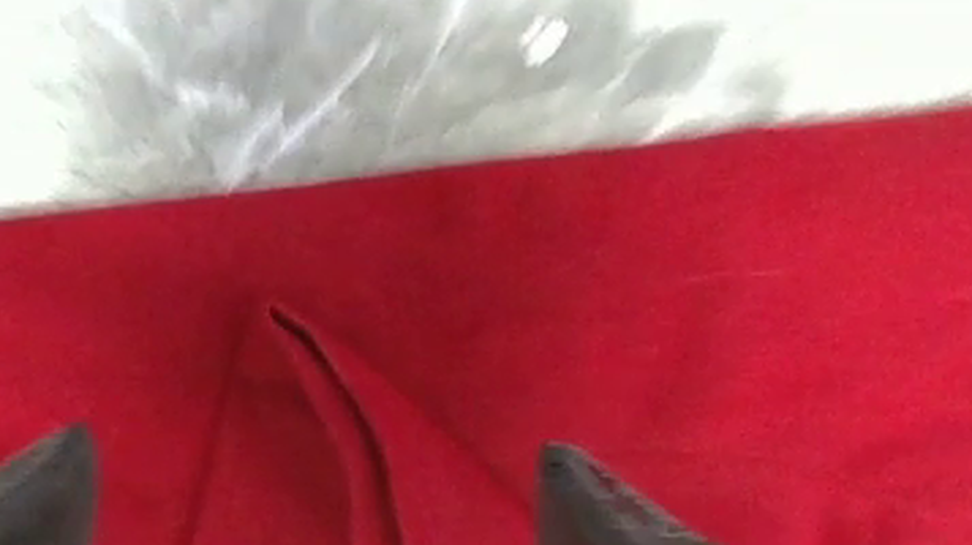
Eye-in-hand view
Prompt: how much further does the gripper need to advance to be level with the fabric seen at (x=913, y=355)
(A) 1.0cm
(B) 3.7cm
(C) 7.2cm
(D) 1.9cm
Response: (C) 7.2cm

Prompt: quick check: the fabric seen at (x=913, y=355) left or right of the tool tip
(A) right
(B) left
Response: (A) right

